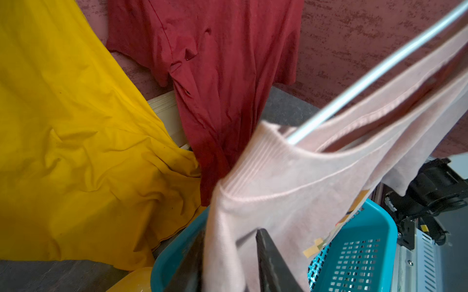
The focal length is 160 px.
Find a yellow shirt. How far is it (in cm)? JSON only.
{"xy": [100, 181], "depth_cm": 32.7}
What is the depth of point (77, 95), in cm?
30.7
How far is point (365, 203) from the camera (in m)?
0.322
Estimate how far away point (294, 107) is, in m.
0.692
